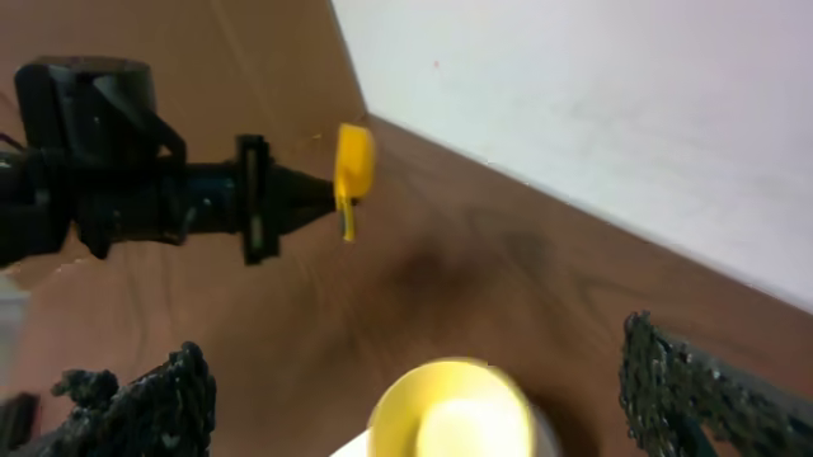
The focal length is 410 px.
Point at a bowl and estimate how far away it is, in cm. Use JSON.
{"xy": [451, 406], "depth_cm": 34.4}
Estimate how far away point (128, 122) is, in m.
0.26
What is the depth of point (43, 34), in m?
0.68
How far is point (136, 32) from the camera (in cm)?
73.5
